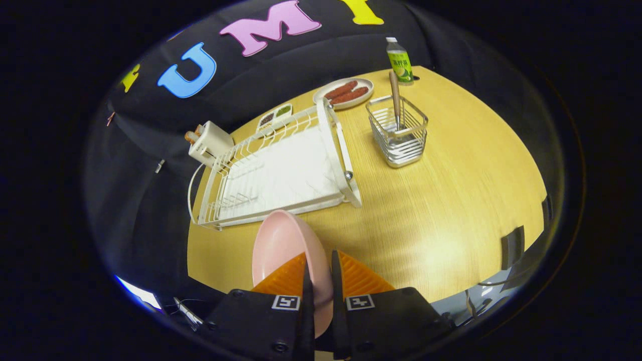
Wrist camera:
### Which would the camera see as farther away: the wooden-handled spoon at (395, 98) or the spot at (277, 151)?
the spot at (277, 151)

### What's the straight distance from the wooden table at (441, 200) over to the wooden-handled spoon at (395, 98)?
204 millimetres

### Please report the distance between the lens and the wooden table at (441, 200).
210 millimetres

